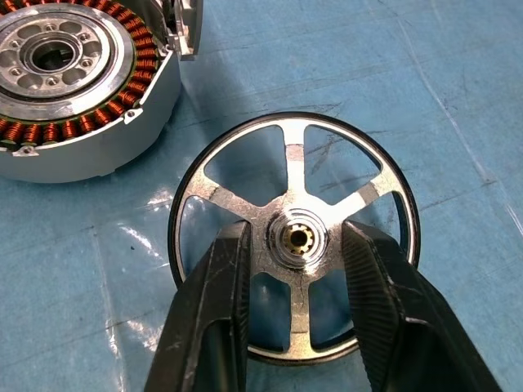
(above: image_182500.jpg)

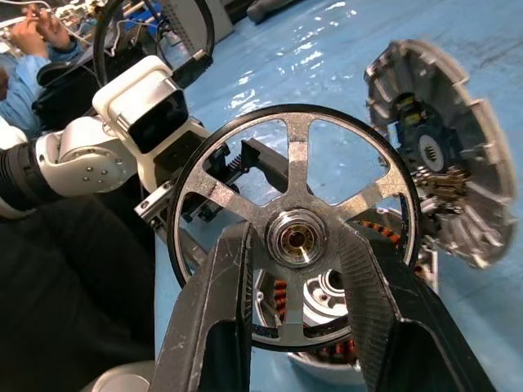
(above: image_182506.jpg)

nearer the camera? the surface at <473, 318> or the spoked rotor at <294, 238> The spoked rotor at <294, 238>
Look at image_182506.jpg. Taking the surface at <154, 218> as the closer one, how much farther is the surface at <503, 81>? About 0.051 metres
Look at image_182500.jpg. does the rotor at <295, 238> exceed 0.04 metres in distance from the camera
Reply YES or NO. YES
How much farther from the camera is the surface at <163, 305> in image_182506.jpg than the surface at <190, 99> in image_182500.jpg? 0.095 metres
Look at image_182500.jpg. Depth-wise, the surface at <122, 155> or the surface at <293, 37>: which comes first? The surface at <122, 155>
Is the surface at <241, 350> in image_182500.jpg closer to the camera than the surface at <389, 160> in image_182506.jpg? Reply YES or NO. YES
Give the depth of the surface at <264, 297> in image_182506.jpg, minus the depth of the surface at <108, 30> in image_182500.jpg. 0.043 metres
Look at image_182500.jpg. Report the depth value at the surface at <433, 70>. About 0.176 metres
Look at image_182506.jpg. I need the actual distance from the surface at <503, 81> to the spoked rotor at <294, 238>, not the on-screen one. About 0.267 metres
